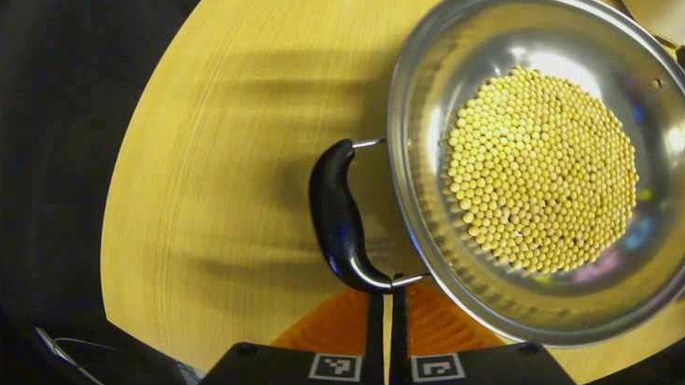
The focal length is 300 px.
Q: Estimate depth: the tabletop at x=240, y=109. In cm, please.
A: ~22.1cm
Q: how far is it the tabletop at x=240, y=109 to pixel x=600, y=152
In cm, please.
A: ~30.1cm
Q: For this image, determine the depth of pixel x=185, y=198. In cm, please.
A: ~20.9cm
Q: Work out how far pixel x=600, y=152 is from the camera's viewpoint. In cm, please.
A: ~17.3cm
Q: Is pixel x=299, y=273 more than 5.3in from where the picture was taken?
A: Yep
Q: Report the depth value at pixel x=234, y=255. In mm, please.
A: ~197mm
